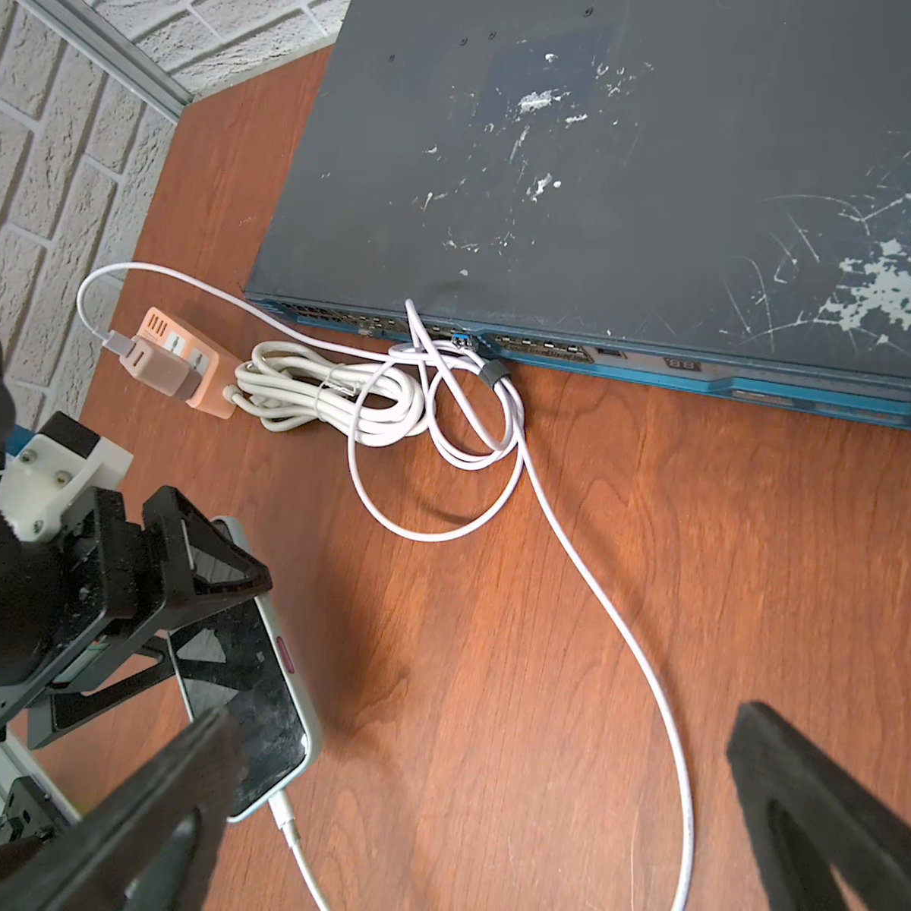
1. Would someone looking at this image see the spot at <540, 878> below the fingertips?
Yes.
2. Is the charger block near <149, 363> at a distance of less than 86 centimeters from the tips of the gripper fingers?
Yes
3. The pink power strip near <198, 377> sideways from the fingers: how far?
Should be 24.9 centimeters to the left.
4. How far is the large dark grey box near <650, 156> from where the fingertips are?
The gap is 26.0 centimeters.
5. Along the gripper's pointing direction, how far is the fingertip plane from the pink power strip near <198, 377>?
Around 34.7 centimeters forward.
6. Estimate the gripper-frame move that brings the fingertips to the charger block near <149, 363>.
The gripper should go 26.7 centimeters to the left, 3.5 centimeters down and 31.9 centimeters forward.
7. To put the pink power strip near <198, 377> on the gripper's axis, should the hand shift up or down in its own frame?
You'd move down.
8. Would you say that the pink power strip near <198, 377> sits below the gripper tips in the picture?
No.
